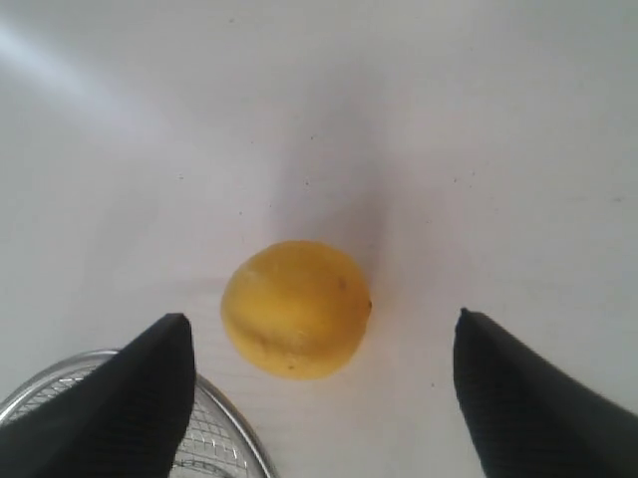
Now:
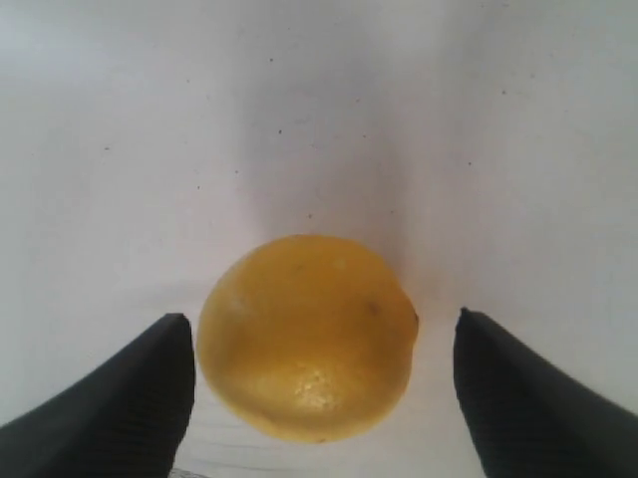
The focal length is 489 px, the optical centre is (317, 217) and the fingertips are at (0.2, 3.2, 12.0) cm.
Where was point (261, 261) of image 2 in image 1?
[274, 250]
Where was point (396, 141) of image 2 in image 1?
[381, 199]
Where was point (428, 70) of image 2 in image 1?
[409, 157]
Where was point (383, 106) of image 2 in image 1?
[377, 175]
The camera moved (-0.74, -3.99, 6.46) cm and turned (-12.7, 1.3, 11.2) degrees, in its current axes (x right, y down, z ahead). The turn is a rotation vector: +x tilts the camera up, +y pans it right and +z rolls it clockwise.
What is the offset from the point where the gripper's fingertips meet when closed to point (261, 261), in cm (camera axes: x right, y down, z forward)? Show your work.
Same point in image 1: (274, 250)
Lens distortion: small
Corrected for the turn = (274, 250) rotated by (12.7, -1.3, -11.2) degrees = (259, 151)
Disparity in y = 151 - 261 = -110 px
Pixels from centre = 151 - 217 = -66 px
Depth = (focal length * move down - pixels from centre * move ahead) / disparity = (489 * (-3.99) - (-66) * 6.46) / (-110) = (-1951.11 - (-426.36)) / (-110) = -1524.75 / (-110) = 13.9 cm
Right of the camera = (x - centre x) * depth / focal length = (261 - 317) * 13.9 / 489 = -1.6 cm
Down from the camera = (y - centre y) * depth / focal length = (261 - 217) * 13.9 / 489 = 1.3 cm
Offset = (right, down, depth) - fingertips = (-1.6, 1.3, 13.9) - (0.2, 3.2, 12.0) = (-1.8, -1.9, 1.9) cm
Between the fingers? no
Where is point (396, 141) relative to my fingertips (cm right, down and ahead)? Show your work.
Same point in image 1: (381, 199)
Lens distortion: small
Corrected for the turn = (381, 199) rotated by (12.7, -1.3, -11.2) degrees = (356, 77)
Disparity in y = 77 - 141 = -64 px
Pixels from centre = 77 - 217 = -140 px
Depth = (focal length * move down - pixels from centre * move ahead) / disparity = (489 * (-3.99) - (-140) * 6.46) / (-64) = (-1951.11 - (-904.4)) / (-64) = -1046.71 / (-64) = 16.4 cm
Right of the camera = (x - centre x) * depth / focal length = (396 - 317) * 16.4 / 489 = 2.6 cm
Down from the camera = (y - centre y) * depth / focal length = (141 - 217) * 16.4 / 489 = -2.5 cm
Offset = (right, down, depth) - fingertips = (2.6, -2.5, 16.4) - (0.2, 3.2, 12.0) = (2.4, -5.7, 4.4) cm
Between the fingers? no
